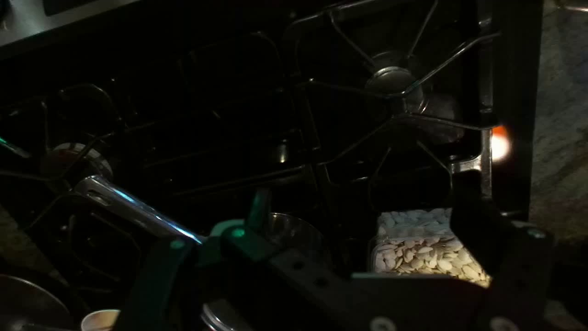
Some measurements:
Operator: Which is at a greater distance from the camera, pixel x=120, y=120 or pixel x=352, y=237?
Options: pixel x=352, y=237 | pixel x=120, y=120
Robot: pixel x=352, y=237
Operator: I'd like the distance from the camera to pixel x=525, y=125.
Options: 74.4 cm | 43.1 cm
Robot: 43.1 cm
Operator: Camera-to-pixel x=545, y=116 range?
Options: 43.5 cm | 28.8 cm
Robot: 43.5 cm
